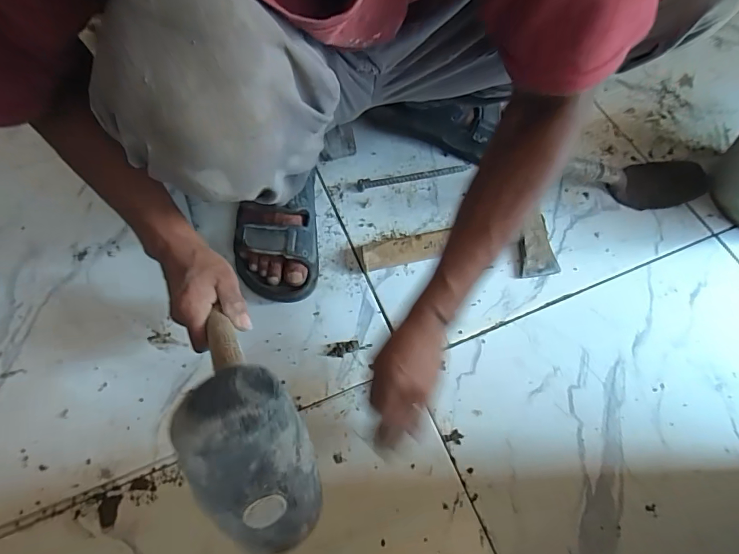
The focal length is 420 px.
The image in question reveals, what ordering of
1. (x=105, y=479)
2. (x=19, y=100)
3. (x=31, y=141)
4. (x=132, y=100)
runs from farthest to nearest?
(x=31, y=141)
(x=105, y=479)
(x=19, y=100)
(x=132, y=100)

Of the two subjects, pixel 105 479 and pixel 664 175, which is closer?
pixel 105 479

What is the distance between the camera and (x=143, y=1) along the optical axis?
0.636ft

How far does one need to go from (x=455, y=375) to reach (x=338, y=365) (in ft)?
0.485

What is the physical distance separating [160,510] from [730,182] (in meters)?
0.869

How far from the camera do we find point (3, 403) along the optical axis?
0.496 meters

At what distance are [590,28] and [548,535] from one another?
477 mm

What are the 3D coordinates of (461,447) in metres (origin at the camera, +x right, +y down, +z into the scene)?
(0.106, 0.199, 0.486)

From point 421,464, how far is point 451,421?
61 millimetres

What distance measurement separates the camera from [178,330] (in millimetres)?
533

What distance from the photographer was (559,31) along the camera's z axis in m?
0.273

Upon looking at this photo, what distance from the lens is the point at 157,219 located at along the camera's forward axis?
0.411 m

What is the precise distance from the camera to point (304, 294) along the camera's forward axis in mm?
544

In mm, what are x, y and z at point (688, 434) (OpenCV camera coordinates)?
(380, 187, 499)

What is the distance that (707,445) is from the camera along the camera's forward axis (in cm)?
49.3

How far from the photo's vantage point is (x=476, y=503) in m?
0.462

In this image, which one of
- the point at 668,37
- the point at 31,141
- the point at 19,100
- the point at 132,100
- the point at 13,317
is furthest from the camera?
the point at 31,141

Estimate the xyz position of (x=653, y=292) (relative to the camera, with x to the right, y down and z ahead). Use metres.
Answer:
(0.393, 0.021, 0.580)

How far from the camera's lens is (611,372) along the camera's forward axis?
1.743ft

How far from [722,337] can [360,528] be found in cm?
52.4

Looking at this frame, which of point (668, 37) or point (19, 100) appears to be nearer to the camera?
point (19, 100)

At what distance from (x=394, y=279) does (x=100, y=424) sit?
0.396m
